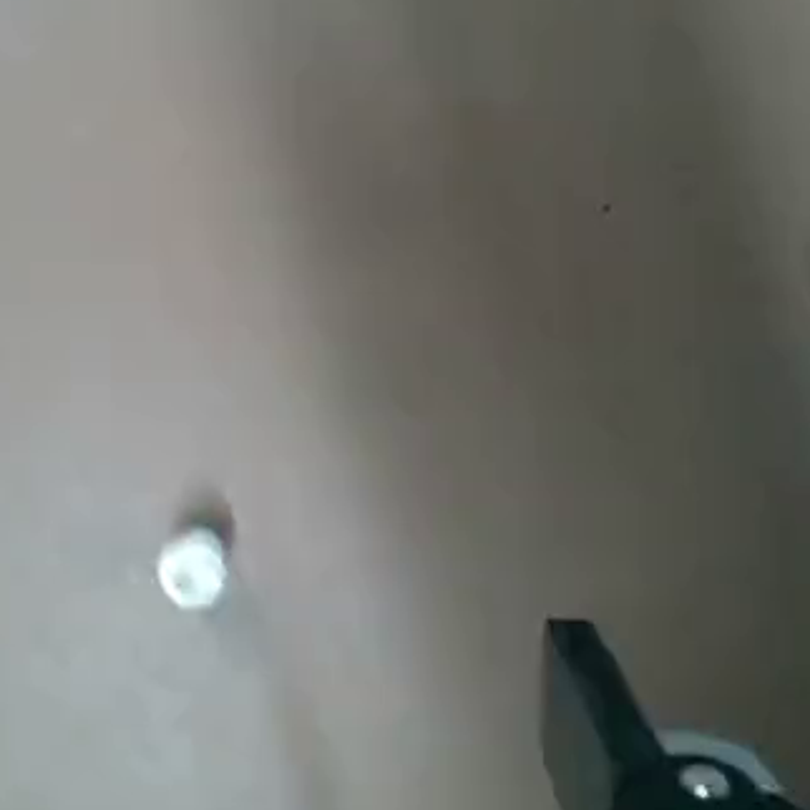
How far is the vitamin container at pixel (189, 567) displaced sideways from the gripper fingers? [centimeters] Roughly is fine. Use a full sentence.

The off-center distance of the vitamin container at pixel (189, 567) from the gripper centerline is 6 cm left.

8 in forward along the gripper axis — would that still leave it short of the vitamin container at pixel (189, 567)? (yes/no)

Yes.

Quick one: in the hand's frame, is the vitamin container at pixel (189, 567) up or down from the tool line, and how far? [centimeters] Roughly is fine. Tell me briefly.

It's 13 cm down in the gripper's frame.

